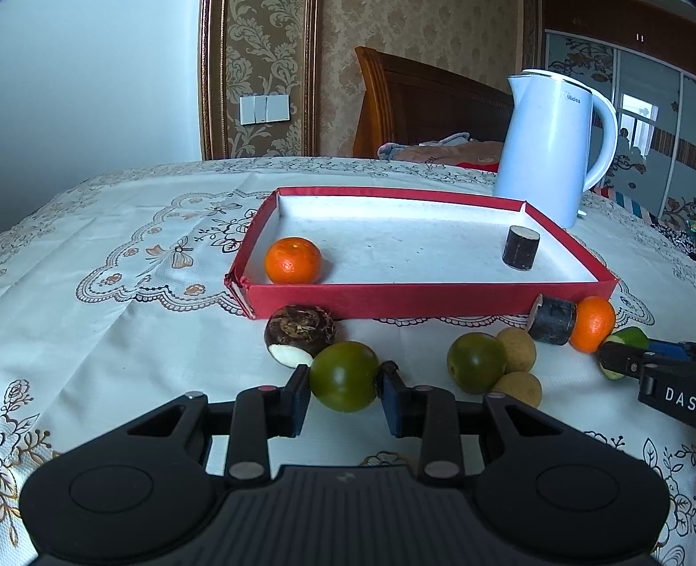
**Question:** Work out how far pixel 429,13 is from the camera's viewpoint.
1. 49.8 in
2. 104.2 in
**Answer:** 1

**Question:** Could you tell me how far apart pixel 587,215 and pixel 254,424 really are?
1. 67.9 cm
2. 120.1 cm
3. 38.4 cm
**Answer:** 1

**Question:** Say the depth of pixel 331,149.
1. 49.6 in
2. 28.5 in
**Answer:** 1

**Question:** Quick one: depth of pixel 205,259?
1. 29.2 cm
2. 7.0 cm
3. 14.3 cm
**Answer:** 1

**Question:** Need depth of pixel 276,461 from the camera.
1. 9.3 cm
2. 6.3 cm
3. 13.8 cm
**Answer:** 3

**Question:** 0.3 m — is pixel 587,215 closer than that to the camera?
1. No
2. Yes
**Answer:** 1

